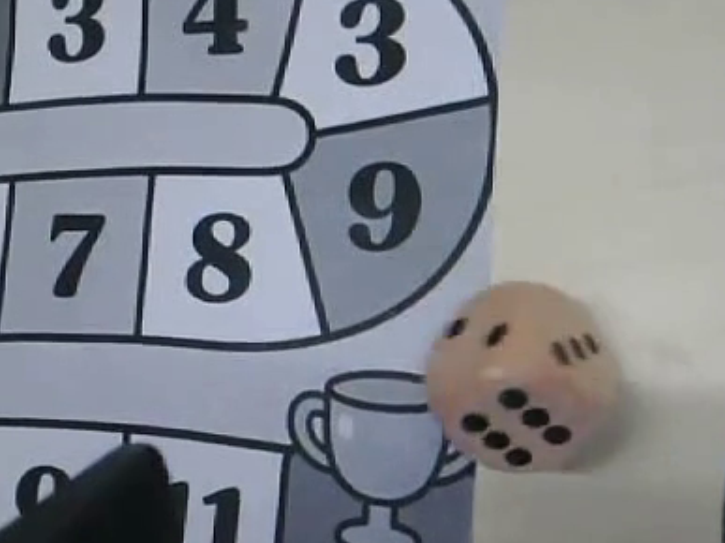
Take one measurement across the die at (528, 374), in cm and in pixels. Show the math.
Actual size ≈ 4.0 cm
Endpoints: (528, 281), (528, 470)
Size in pixels = 470 - 281 = 189 px
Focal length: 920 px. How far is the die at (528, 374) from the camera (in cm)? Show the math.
Depth = focal length * actual size / size in pixels = 920 * 4.0 / 189 = 19.5 cm
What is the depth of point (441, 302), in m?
0.22
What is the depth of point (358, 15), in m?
0.23
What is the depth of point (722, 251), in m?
0.20
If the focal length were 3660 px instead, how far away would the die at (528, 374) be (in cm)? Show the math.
Depth = focal length * actual size / size in pixels = 3660 * 4.0 / 189 = 77.5 cm
